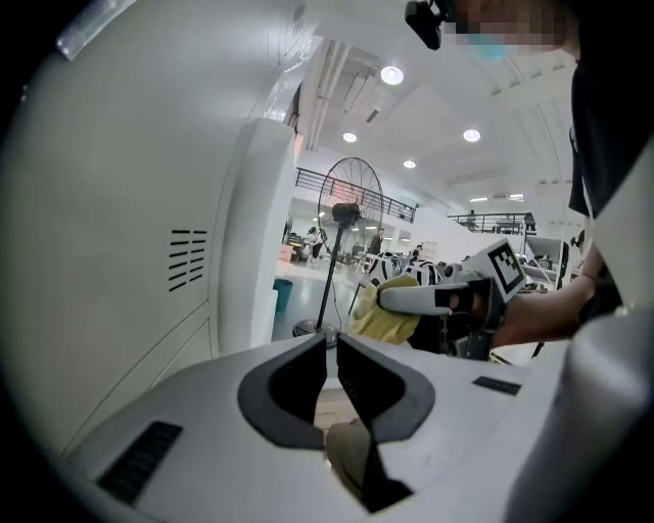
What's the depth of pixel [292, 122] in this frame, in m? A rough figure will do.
3.4 m.

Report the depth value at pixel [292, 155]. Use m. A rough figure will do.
0.3 m.

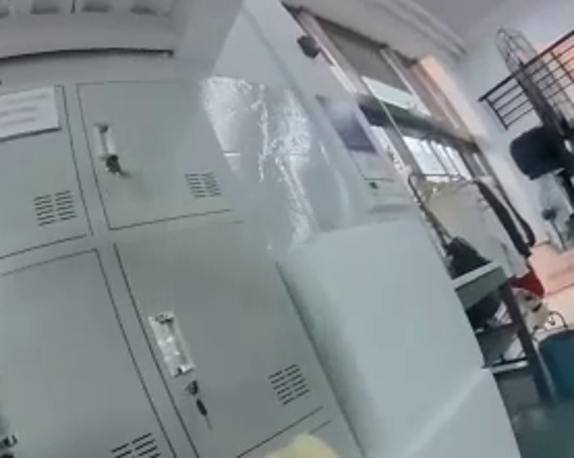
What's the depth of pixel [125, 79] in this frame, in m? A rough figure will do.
0.8 m.

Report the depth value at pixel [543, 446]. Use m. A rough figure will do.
0.8 m.

